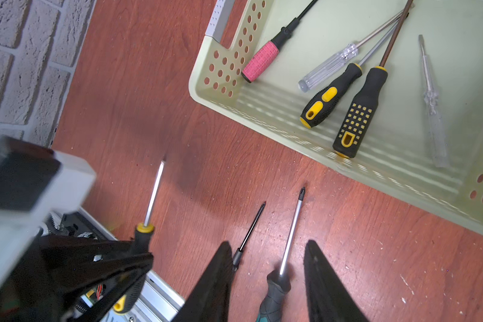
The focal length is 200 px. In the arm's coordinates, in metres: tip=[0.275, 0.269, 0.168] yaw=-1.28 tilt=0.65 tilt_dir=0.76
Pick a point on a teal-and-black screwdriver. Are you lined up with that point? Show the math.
Teal-and-black screwdriver: pixel (278, 279)
Spot straight below the gripper: (316, 198)
Offset right in the picture ≈ -0.041 m
Offset up in the picture ≈ -0.085 m
Picture right, in the arm's axes = (cos(yaw), sin(yaw)) = (cos(-1.28), sin(-1.28)) = (0.287, -0.958)
Picture up, in the arm's axes = (-sin(yaw), cos(yaw)) = (0.958, 0.287)
Move = offset right × picture right + offset up × picture up = -0.041 × (0.287, -0.958) + (-0.085) × (0.958, 0.287) = (-0.093, 0.015) m
Target = tip + move = (0.275, 0.269) + (-0.093, 0.015) = (0.182, 0.284) m
Length of the move = √((-0.093)² + 0.015²) = 0.094 m
Lined up (within 0.02 m)? 0.094 ≥ 0.02, so no
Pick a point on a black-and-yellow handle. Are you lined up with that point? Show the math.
Black-and-yellow handle: pixel (320, 106)
Spot straight below the gripper: (316, 198)
Offset right in the picture ≈ 0.011 m
Offset up in the picture ≈ 0.098 m
Picture right, in the arm's axes = (cos(yaw), sin(yaw)) = (cos(-1.28), sin(-1.28)) = (0.287, -0.958)
Picture up, in the arm's axes = (-sin(yaw), cos(yaw)) = (0.958, 0.287)
Move = offset right × picture right + offset up × picture up = 0.011 × (0.287, -0.958) + 0.098 × (0.958, 0.287) = (0.097, 0.018) m
Target = tip + move = (0.275, 0.269) + (0.097, 0.018) = (0.372, 0.287) m
Length of the move = √(0.097² + 0.018²) = 0.099 m
Lined up (within 0.02 m)? 0.099 ≥ 0.02, so no
